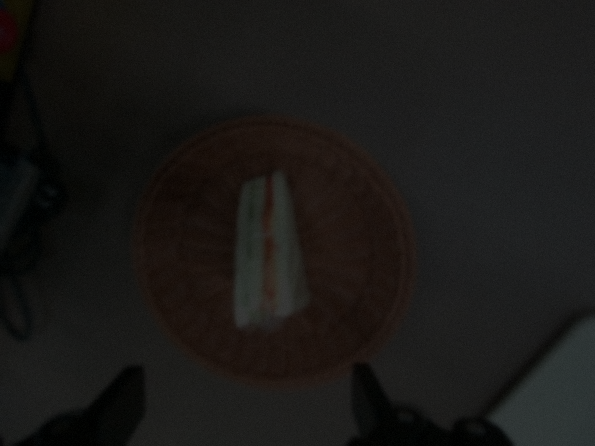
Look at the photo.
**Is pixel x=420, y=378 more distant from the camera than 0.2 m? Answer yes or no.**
yes

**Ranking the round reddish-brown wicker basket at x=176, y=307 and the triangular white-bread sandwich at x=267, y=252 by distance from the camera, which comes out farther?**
the round reddish-brown wicker basket

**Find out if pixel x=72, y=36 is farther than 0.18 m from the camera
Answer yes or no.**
yes

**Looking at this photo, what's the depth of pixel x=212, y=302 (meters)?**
~0.430 m

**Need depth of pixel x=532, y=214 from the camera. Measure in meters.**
~0.383 m

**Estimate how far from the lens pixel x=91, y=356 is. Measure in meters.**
~0.482 m

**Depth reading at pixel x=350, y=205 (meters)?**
~0.390 m

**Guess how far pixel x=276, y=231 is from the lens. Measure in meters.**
~0.330 m

